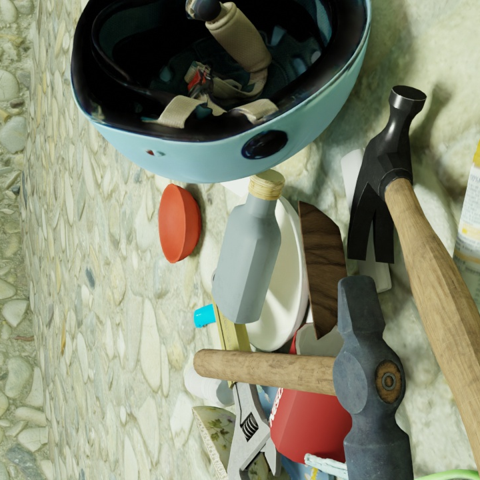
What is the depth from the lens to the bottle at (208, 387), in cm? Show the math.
Edges: (182, 375), (233, 401)
Physical size across the view ≈ 7.9 cm
Size in pixels = √((233 - 182)² + (401 - 375)²) = 57 px
Focal length ≈ 610 px
Distance from the camera = focal length · physical size / size in pixels = 610 · 7.9 / 57 = 84.5 cm
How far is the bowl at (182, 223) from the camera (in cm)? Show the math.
Edges: (174, 184), (174, 263)
Physical size across the view ≈ 12.1 cm
Size in pixels = 263 - 184 = 79 px
Distance from the camera = focal length · physical size / size in pixels = 610 · 12.1 / 79 = 93.4 cm
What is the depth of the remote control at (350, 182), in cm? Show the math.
Edges: (347, 153), (379, 293)
Physical size across the view ≈ 12.9 cm
Size in pixels = √((379 - 347)² + (293 - 153)²) = 144 px
Distance from the camera = focal length · physical size / size in pixels = 610 · 12.9 / 144 = 54.6 cm
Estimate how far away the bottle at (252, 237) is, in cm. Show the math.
Edges: (270, 169), (230, 321)
Physical size across the view ≈ 16.3 cm
Size in pixels = √((270 - 230)² + (321 - 169)²) = 157 px
Distance from the camera = focal length · physical size / size in pixels = 610 · 16.3 / 157 = 63.3 cm
